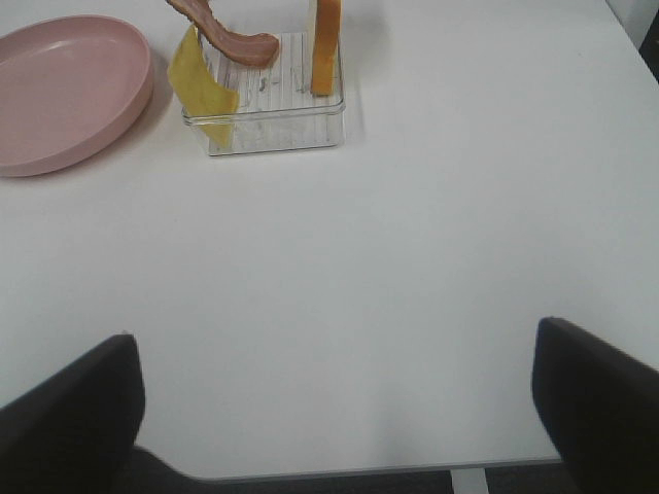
[INFO] more distant: point (56, 113) or point (648, 237): point (56, 113)
